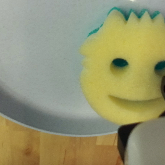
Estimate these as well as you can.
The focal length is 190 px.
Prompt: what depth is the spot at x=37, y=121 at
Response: In this image, the depth of the spot at x=37, y=121 is roughly 20.4 centimeters.

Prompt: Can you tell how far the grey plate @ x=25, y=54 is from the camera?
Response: In camera coordinates, the grey plate @ x=25, y=54 has a depth of 18.5 centimeters.

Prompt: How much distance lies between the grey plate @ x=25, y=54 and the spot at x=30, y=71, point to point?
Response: The grey plate @ x=25, y=54 and the spot at x=30, y=71 are 1.8 centimeters apart.

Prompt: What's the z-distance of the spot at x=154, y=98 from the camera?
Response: In camera coordinates, the spot at x=154, y=98 has a depth of 15.3 centimeters.

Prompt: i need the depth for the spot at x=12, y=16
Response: Seen from the camera, the spot at x=12, y=16 lies at a depth of 16.8 centimeters.

